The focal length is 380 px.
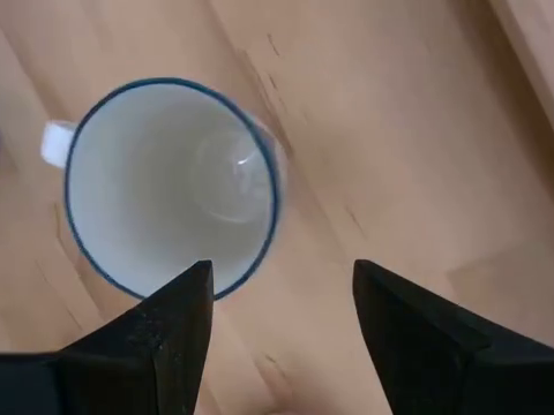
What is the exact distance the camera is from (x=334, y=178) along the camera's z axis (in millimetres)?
230

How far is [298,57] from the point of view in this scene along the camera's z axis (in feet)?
0.73

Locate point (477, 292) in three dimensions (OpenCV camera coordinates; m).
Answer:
(0.118, 0.050, 0.228)

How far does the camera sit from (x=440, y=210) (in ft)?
0.73

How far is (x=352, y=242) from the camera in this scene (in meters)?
0.23

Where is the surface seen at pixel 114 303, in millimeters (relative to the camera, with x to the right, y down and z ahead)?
(-121, 72, 270)

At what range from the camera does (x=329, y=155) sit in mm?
228

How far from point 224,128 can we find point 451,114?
132 millimetres

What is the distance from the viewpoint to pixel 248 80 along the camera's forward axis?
229 millimetres

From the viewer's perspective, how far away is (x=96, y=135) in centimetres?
13.6

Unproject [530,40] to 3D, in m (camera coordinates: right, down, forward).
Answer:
(0.106, -0.070, 0.163)

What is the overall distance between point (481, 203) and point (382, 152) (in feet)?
0.20

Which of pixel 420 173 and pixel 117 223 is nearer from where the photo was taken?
pixel 117 223

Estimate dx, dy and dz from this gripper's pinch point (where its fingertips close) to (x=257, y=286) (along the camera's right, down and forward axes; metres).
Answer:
(-0.016, 0.034, 0.140)

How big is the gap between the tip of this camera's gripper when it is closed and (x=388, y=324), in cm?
3.3

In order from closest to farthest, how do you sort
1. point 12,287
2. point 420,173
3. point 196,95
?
point 196,95, point 420,173, point 12,287

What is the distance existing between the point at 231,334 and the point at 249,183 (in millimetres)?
106

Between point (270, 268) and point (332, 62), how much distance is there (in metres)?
0.13

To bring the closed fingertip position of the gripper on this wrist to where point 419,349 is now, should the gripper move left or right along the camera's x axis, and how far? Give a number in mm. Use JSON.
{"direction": "right", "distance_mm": 25}

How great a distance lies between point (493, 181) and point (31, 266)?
0.32m

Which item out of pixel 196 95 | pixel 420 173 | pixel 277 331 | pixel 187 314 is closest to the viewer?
pixel 187 314

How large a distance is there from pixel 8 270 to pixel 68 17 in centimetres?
19.6

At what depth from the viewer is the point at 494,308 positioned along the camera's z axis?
228 mm

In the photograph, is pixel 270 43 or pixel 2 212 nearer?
pixel 270 43

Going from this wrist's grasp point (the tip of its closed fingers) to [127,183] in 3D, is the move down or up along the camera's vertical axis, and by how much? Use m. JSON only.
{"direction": "up", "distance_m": 0.028}

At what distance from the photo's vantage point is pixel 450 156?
21.8 centimetres

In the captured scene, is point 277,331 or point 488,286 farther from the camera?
point 277,331
